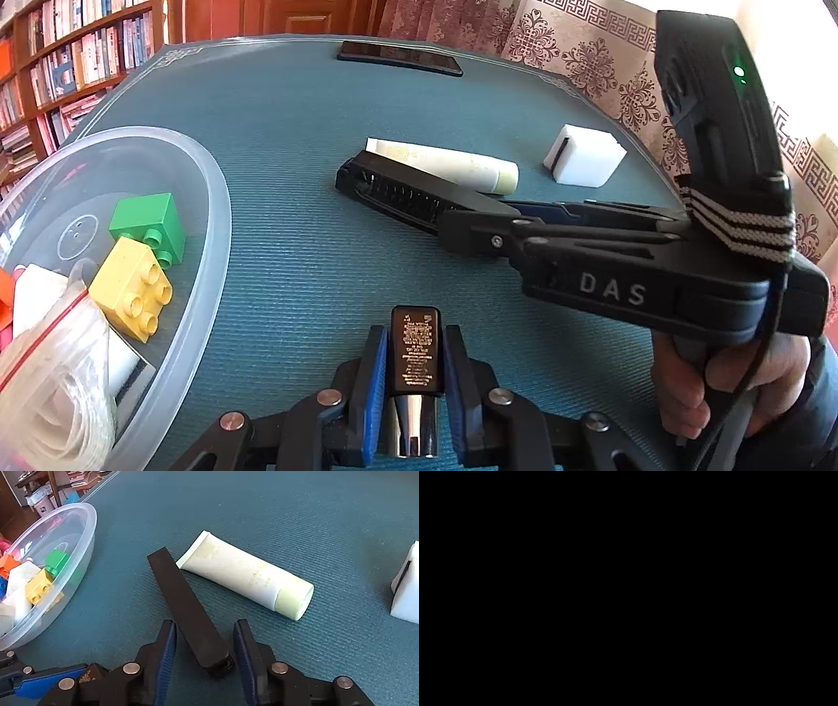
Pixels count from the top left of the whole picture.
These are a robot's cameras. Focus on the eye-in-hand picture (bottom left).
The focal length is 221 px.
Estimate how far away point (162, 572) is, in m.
0.14
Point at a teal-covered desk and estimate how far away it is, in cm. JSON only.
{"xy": [332, 517], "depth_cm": 16.9}
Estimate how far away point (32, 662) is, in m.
0.14
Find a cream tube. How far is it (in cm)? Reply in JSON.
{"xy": [246, 574], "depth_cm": 13.1}
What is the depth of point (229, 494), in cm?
23.0
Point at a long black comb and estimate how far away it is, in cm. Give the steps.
Pixel: (187, 610)
Opposite edges: (176, 623), (202, 605)
Size in pixels = √((202 − 176)² + (623 − 605)²) = 32 px
Physical size ≈ 1.7 cm
Depth = focal length × physical size / size in pixels = 221 × 1.7 / 32 = 11.7 cm
